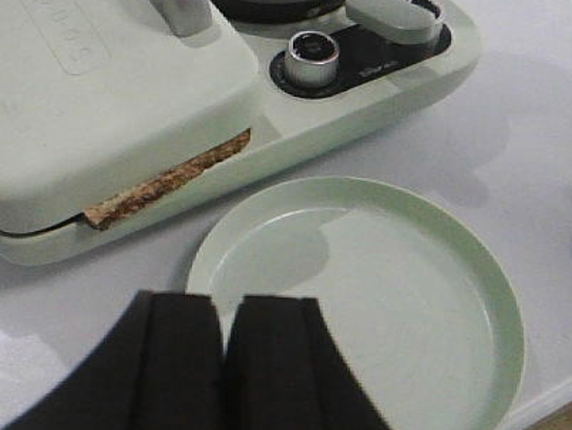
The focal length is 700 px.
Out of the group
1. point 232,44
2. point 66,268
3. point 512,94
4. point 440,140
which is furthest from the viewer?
point 512,94

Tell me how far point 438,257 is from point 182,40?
0.658 feet

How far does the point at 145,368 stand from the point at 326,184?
14.06 inches

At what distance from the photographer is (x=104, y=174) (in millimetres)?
344

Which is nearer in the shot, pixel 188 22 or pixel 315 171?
pixel 188 22

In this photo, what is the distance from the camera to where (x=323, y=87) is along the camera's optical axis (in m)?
0.434

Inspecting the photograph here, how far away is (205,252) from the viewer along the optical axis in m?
0.407

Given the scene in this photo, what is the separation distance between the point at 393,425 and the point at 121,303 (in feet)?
0.533

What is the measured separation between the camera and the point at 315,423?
0.269 feet

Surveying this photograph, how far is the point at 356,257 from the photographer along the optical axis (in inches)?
16.92

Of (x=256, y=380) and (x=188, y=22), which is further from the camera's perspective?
(x=188, y=22)

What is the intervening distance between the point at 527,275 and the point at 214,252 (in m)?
0.191

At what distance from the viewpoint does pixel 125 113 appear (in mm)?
349

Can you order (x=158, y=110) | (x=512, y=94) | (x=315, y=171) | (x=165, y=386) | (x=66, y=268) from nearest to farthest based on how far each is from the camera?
(x=165, y=386)
(x=158, y=110)
(x=66, y=268)
(x=315, y=171)
(x=512, y=94)

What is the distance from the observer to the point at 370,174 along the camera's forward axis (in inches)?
18.85

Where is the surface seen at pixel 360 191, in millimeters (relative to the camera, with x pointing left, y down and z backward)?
(-47, -15, -446)

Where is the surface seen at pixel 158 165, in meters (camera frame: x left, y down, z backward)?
(0.067, -0.026, -0.362)

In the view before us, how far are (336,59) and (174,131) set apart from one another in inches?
4.98

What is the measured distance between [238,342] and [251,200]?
0.328 m

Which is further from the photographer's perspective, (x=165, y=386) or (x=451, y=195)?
(x=451, y=195)

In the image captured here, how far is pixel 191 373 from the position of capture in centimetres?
9.0

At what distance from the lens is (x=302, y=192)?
440mm

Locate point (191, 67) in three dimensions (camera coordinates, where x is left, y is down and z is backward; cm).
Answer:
(5.0, -7.8, -36.5)
